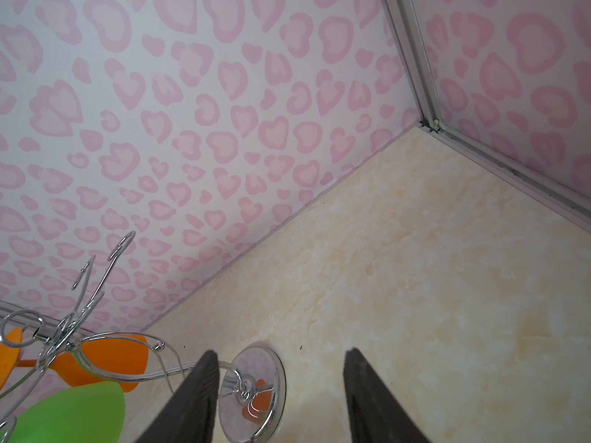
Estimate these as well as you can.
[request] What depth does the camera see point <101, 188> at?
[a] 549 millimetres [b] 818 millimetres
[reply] [a]
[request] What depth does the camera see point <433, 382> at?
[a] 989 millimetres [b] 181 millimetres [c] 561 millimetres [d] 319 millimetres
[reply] [d]
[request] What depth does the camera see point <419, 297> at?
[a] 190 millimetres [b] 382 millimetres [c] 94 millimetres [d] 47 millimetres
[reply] [b]
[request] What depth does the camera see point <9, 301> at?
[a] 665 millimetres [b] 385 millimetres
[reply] [a]
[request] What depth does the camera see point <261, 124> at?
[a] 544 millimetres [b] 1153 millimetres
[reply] [a]
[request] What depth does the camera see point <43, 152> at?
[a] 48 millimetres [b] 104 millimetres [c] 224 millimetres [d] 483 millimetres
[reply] [d]
